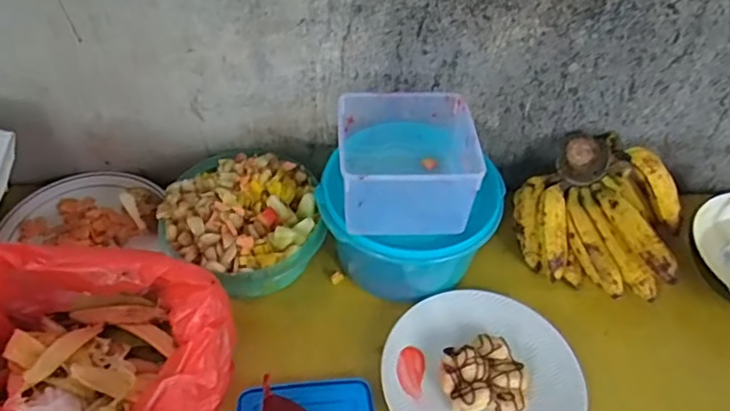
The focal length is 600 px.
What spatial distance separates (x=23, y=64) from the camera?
656mm

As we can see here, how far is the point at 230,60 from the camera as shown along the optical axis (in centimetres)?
65.8

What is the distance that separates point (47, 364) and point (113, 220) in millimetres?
235

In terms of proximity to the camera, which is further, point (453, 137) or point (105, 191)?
point (105, 191)

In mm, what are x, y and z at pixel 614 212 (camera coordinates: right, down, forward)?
(293, 8, 721)

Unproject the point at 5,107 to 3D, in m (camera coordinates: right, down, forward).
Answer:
(-0.435, -0.119, 0.700)

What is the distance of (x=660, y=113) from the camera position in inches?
29.94

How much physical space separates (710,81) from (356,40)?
425 mm

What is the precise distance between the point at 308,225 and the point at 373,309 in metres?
0.125

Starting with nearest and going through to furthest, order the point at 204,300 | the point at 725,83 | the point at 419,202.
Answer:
the point at 204,300
the point at 419,202
the point at 725,83

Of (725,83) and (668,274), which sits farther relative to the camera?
(725,83)

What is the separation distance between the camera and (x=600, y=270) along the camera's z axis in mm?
706

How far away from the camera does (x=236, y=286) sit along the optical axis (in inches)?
25.18

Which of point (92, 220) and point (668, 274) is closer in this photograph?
point (668, 274)

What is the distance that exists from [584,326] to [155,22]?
584 millimetres

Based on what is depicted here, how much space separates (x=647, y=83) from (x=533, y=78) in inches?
5.57

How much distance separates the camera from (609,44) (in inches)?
26.58

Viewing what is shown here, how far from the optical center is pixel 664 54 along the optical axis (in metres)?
0.691

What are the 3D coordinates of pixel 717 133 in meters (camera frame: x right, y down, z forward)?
(0.456, -0.093, 0.798)

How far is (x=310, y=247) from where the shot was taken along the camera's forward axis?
2.304ft

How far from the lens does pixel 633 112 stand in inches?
29.83

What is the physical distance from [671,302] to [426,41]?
427 mm

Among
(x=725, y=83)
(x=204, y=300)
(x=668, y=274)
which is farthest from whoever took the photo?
(x=725, y=83)
